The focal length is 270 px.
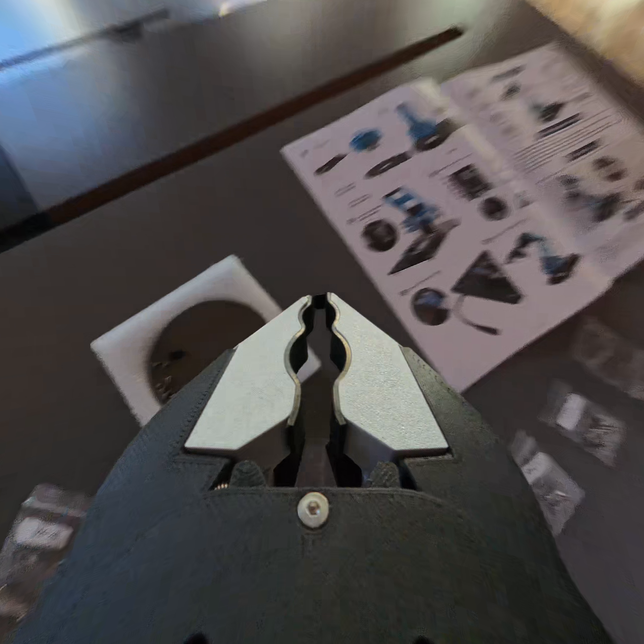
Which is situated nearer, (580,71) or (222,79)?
(222,79)

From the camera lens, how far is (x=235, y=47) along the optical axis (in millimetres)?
306

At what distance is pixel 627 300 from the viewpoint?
260mm

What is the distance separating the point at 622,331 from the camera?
24.9 centimetres

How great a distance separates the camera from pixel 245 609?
4.0 centimetres

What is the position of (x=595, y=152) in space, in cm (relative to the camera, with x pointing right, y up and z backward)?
(31.9, 19.8, -31.5)

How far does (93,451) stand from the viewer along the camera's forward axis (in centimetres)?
18.2

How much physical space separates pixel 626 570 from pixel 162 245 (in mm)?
428

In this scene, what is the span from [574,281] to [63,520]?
1.410ft

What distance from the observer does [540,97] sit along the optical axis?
1.092 ft

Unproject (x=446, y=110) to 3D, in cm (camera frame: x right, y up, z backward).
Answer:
(13.5, 22.9, -29.2)

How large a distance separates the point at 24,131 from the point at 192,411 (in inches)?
14.01

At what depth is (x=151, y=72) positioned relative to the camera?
0.28 metres

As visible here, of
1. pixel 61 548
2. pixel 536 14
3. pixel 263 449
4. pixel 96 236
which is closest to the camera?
pixel 263 449

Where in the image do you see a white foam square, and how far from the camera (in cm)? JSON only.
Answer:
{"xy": [223, 278], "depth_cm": 21.4}

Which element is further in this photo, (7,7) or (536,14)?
(7,7)

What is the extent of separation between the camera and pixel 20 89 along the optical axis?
262 millimetres

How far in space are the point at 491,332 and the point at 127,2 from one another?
1.46 metres
